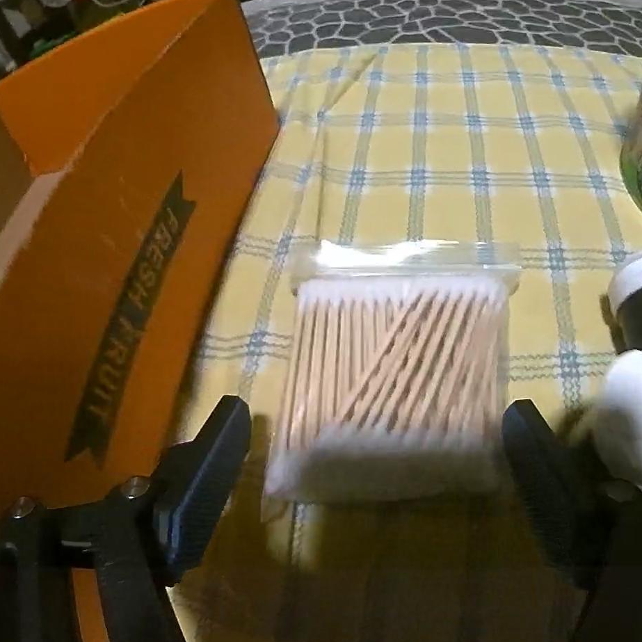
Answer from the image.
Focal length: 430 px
Question: Someone sharing the camera's viewpoint is told to glance toward the box at pixel (91, 192). With 12 o'clock straight ahead, should they glance nearer 3 o'clock or 9 o'clock?
Answer: 9 o'clock

Question: To get the box at pixel (91, 192) centred in the shot as soon as possible, should the camera turn right or left?
Answer: left

